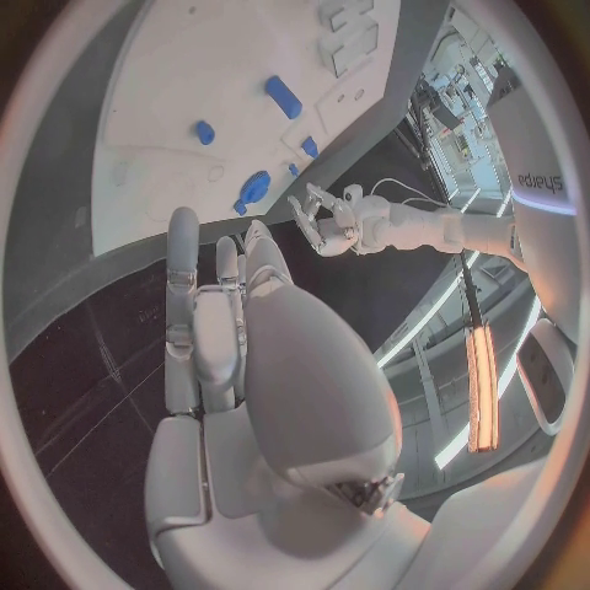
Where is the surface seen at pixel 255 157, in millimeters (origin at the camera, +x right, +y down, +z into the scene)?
(-52, -166, 216)

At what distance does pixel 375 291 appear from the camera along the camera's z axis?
100.1cm

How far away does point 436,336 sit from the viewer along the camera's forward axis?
2.432 metres

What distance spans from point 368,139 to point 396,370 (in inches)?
116.99

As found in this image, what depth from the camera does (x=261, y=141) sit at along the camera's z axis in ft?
0.632

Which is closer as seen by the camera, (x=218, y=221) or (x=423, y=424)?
(x=218, y=221)

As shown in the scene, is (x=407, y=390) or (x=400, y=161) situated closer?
(x=400, y=161)

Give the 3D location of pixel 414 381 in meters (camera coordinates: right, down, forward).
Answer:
(2.018, 1.123, 2.076)

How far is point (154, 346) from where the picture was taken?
1.839 ft

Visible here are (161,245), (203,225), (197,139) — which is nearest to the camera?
(197,139)

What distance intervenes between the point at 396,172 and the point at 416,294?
70.6 centimetres

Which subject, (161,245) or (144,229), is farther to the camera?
(161,245)

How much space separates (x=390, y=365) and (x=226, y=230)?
3179 millimetres

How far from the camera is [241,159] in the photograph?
0.648 feet

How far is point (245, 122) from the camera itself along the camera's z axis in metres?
0.145

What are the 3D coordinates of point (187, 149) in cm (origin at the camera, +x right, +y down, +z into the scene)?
(-10.4, -11.8, 12.4)

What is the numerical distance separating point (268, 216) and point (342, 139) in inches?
11.68

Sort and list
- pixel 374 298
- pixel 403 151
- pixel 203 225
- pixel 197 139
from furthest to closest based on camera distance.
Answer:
1. pixel 374 298
2. pixel 403 151
3. pixel 203 225
4. pixel 197 139

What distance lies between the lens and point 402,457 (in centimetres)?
171.2

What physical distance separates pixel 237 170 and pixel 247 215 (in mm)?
174

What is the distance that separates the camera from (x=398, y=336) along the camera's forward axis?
279.0 centimetres

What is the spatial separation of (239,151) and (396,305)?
46.61 inches

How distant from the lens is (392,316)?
3.423ft
